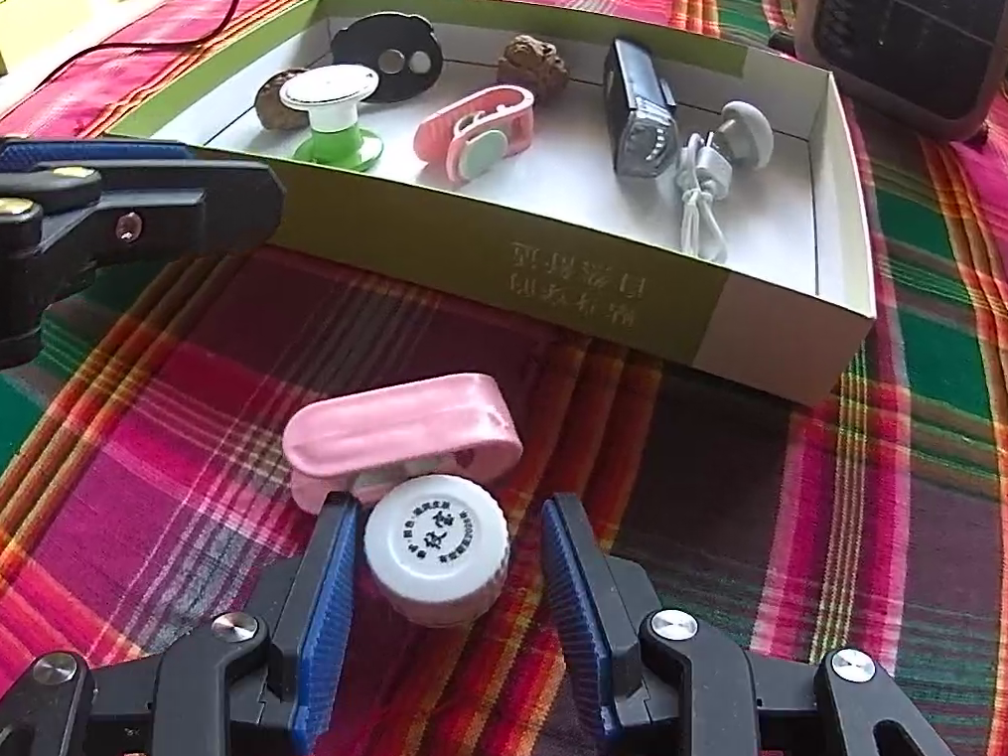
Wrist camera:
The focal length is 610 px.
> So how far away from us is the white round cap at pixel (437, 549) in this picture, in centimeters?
10.9 cm.
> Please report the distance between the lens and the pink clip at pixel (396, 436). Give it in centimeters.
12.0 cm.
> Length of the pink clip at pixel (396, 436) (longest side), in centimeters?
4.7 cm.
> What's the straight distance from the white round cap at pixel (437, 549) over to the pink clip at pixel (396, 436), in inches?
0.9 in.
